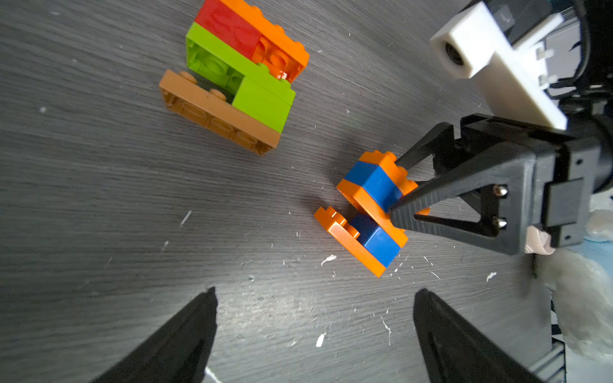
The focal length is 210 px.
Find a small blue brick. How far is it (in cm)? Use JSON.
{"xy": [375, 240], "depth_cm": 16.0}
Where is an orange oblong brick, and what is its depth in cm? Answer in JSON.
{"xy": [330, 220], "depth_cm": 15.3}
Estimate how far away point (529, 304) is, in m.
0.403
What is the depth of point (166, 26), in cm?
13.2
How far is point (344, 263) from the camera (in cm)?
19.2
